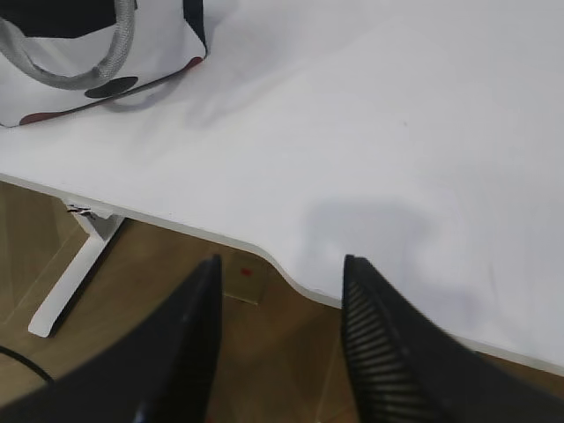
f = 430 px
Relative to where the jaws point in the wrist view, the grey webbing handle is 0.016 m up.
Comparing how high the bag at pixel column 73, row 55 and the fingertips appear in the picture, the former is higher.
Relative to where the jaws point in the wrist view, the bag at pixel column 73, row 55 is 0.026 m up.
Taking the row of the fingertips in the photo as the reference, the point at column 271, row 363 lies below it.
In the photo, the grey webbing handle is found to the left of the gripper.
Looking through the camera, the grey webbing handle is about 0.369 m away.
